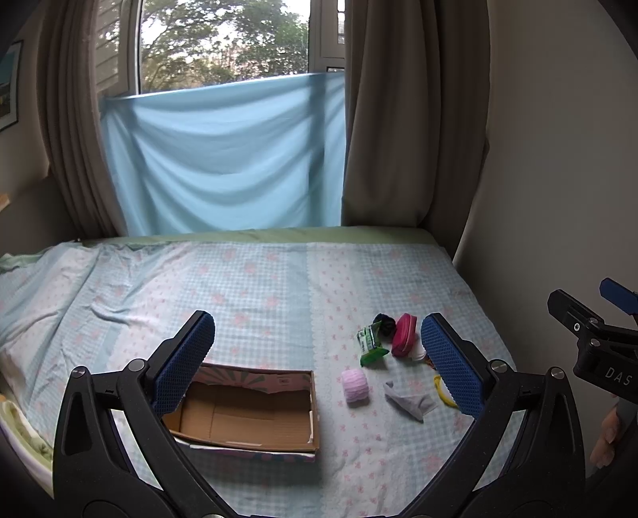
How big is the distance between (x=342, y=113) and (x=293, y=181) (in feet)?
1.297

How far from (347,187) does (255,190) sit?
45.5 cm

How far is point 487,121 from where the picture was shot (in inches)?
28.32

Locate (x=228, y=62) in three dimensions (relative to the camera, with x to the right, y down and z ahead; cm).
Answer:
(-39.6, -78.8, 79.7)

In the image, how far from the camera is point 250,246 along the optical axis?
897 mm

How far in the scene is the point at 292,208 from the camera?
4.012 ft

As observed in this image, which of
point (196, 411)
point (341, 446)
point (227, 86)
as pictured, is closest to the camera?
point (341, 446)

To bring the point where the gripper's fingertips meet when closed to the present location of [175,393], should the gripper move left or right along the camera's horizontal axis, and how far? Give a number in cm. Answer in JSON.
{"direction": "left", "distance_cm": 5.4}

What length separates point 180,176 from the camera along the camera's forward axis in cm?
105.0

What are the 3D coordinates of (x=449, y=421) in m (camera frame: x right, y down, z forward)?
(0.294, 0.402, 0.384)

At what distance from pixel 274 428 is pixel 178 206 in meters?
1.151

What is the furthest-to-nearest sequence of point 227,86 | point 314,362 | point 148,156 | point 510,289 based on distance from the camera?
point 148,156 → point 227,86 → point 510,289 → point 314,362

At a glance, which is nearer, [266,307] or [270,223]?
[266,307]

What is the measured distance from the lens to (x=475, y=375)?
63mm

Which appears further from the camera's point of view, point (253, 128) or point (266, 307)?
point (253, 128)

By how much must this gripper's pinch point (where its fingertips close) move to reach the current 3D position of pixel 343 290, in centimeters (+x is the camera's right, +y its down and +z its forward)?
(7.3, 10.8, 61.0)

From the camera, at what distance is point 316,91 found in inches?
35.40

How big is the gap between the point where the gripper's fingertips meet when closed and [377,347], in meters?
0.465

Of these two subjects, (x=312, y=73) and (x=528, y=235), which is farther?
(x=312, y=73)

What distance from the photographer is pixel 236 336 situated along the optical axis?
598 millimetres

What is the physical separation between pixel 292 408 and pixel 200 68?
127.9 cm

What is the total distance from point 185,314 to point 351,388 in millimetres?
516

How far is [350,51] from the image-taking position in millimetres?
654

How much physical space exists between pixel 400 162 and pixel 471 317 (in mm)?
600

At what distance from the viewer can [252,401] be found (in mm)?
449

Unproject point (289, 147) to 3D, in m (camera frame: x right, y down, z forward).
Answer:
(-0.135, -0.432, 1.038)

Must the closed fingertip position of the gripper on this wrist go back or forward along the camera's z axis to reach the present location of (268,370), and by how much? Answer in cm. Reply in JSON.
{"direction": "forward", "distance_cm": 30.2}
